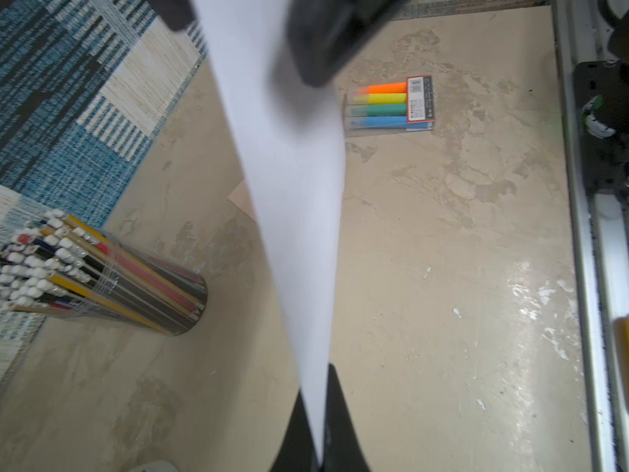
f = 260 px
Prompt: Tell me: pixel [293, 441] or pixel [59, 283], which is nearer the camera?
Response: pixel [293, 441]

Prompt: I need to know if pixel [175, 214] is closer than 23 centimeters to the camera. Write 1 for yes and 0 for no.
Response: 0

Prompt: Check whether pixel [45, 388] lies at a greater depth than pixel [100, 83]. Write 1 for yes and 0 for no.
Response: 0

Prompt: i need the depth for pixel [21, 249]
Give it in cm.
Response: 21.6

Prompt: So how far is pixel [45, 388] from pixel [175, 214] (cm)?
Response: 28.9

Prompt: Camera distance of pixel [52, 264] (cm)?
Response: 21.6

Prompt: Could you work out the distance between pixel [100, 83] and pixel [59, 283] (cm)?
Response: 45.2

